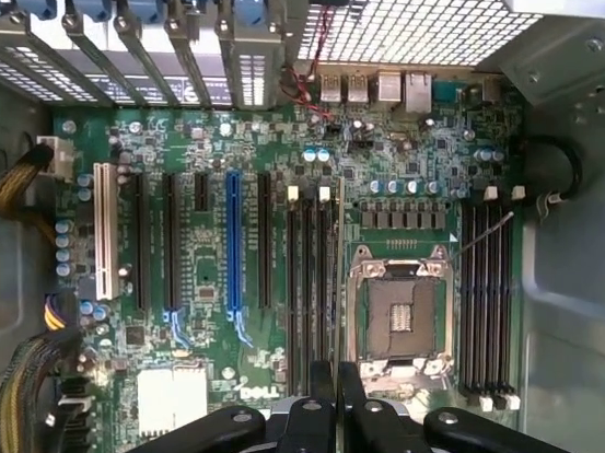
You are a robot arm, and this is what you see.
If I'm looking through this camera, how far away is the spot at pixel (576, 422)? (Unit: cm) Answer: Estimated at 26 cm.
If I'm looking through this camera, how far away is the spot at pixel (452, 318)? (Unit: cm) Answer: Estimated at 31 cm.
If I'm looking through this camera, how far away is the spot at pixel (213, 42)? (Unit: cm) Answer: Estimated at 19 cm.
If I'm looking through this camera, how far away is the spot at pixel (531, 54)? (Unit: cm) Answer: Estimated at 23 cm.
